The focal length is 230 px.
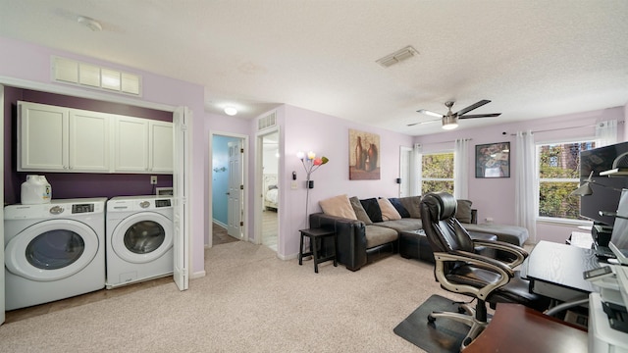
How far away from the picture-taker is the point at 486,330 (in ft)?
3.35

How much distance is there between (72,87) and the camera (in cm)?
222

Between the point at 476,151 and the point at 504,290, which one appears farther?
the point at 476,151

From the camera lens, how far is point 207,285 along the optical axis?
270 centimetres

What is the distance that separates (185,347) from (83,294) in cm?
168

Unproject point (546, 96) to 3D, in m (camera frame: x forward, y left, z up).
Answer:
(3.18, -3.23, 1.11)

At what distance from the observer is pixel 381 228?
3732 mm

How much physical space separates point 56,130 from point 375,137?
494 centimetres

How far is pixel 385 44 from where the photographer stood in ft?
6.63

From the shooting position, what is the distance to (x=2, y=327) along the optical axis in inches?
75.1

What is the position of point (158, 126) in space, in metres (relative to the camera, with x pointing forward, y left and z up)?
(3.17, 2.16, 0.70)

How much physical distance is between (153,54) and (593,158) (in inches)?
174

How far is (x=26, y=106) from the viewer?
7.88ft

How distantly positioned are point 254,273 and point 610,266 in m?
3.09

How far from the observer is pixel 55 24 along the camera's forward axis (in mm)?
1799

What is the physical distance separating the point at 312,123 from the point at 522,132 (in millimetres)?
4112

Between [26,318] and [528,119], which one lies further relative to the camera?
[528,119]

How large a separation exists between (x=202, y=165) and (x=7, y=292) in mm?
2028

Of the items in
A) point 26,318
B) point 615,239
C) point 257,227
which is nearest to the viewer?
point 615,239

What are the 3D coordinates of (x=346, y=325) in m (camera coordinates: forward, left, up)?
(2.00, -0.29, -1.30)

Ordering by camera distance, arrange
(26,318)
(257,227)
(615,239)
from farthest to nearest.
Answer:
(257,227), (26,318), (615,239)

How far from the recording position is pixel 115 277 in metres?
2.58

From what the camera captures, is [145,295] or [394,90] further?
[394,90]
